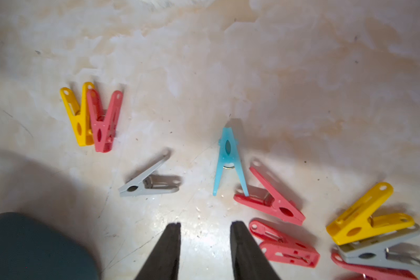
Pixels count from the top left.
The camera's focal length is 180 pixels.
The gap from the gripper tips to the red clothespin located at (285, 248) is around 0.075 m.
